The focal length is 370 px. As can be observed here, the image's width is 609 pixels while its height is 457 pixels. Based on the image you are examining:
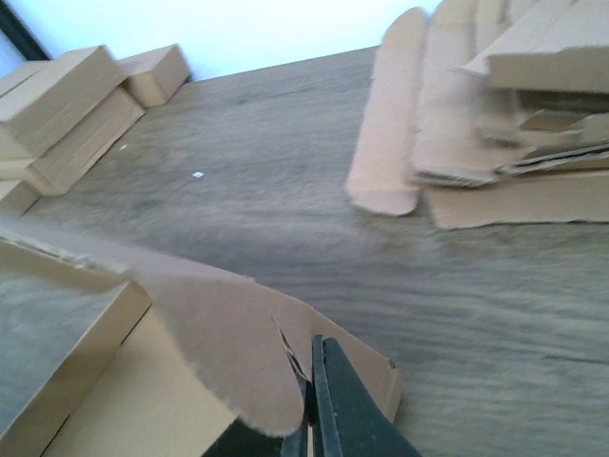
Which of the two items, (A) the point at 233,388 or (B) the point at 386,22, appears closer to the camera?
(A) the point at 233,388

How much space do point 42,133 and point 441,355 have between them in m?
0.498

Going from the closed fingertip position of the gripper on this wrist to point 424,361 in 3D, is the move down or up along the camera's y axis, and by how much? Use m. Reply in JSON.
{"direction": "down", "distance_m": 0.038}

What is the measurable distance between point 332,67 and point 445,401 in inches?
16.45

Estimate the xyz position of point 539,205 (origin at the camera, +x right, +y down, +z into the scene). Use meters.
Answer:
(0.146, -0.014, 0.227)

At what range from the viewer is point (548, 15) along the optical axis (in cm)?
33.8

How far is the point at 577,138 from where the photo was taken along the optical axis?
247mm

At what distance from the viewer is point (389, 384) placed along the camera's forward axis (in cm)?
18.0

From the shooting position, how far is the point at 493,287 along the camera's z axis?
21.8 cm

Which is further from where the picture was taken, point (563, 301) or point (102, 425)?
point (102, 425)

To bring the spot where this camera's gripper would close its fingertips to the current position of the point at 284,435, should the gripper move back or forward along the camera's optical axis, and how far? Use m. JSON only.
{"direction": "back", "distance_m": 0.037}

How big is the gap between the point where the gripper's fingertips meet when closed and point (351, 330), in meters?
0.139

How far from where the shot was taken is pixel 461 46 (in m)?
0.389

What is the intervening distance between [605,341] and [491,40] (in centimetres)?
30.9

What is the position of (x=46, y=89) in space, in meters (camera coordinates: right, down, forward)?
(-0.313, -0.169, 0.449)

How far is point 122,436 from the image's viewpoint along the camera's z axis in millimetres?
222

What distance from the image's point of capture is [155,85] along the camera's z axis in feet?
1.816

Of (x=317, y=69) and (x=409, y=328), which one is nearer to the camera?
(x=409, y=328)

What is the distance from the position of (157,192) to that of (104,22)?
389 millimetres

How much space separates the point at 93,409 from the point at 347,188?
0.239 metres

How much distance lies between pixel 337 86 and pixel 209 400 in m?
0.364

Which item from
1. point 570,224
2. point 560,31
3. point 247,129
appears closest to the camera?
point 570,224

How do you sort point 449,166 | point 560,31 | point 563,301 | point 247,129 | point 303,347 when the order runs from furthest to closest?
point 247,129, point 560,31, point 449,166, point 563,301, point 303,347

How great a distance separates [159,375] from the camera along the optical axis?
241mm

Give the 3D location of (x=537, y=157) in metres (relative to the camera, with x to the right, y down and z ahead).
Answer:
(0.151, -0.046, 0.236)

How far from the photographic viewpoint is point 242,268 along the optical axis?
291 mm

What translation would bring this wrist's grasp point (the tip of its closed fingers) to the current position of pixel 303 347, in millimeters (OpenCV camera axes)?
(-1, -6, -6)
